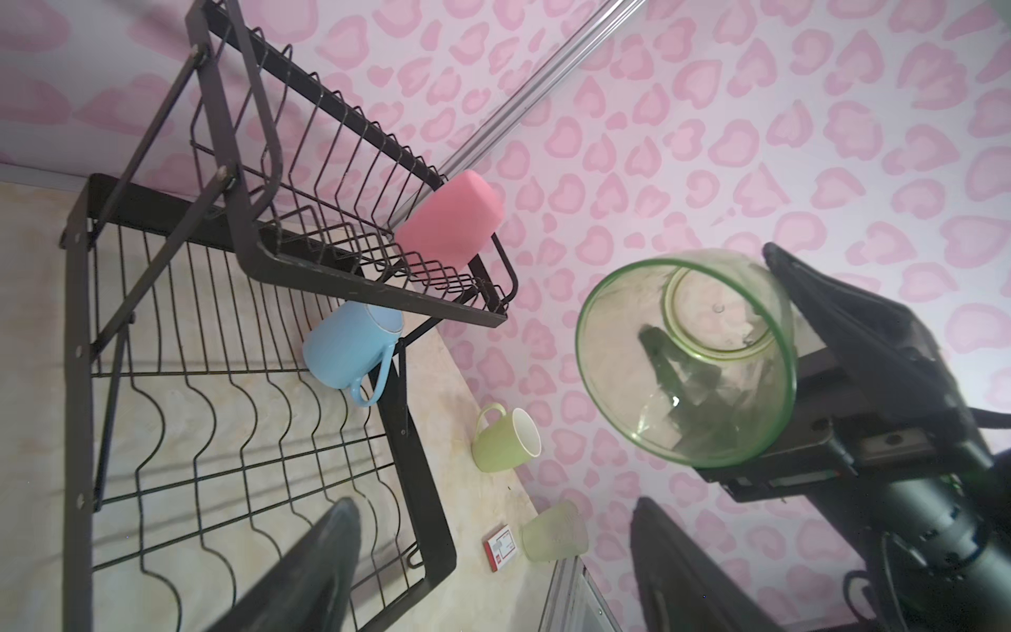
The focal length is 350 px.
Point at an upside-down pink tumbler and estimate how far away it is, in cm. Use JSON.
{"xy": [452, 219], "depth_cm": 34.7}
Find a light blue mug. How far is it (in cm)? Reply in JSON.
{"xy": [345, 356], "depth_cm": 40.5}
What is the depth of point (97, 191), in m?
0.297
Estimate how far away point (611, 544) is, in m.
0.727
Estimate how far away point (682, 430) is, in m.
0.169
